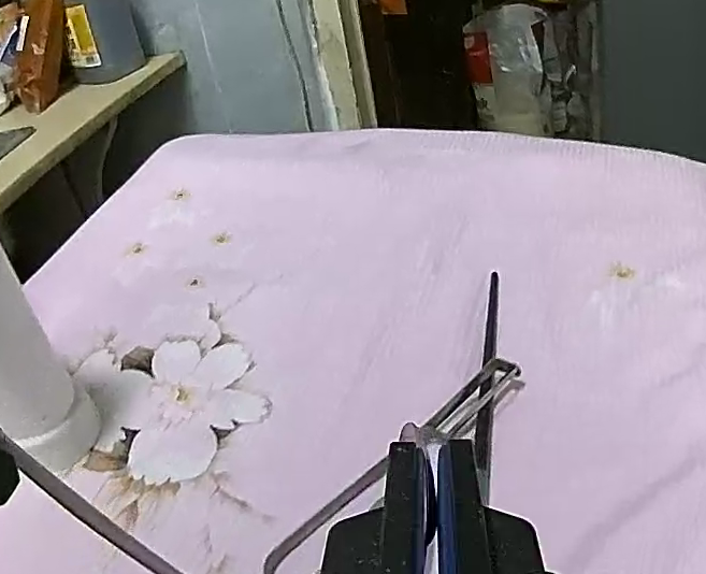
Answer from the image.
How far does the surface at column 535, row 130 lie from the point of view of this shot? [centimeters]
~169.4 cm
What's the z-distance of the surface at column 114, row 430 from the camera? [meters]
~0.332 m
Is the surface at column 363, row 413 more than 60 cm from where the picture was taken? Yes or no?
no
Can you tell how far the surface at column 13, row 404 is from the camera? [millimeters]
~293 mm
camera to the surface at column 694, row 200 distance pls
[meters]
~0.394 m
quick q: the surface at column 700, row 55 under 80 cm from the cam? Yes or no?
no
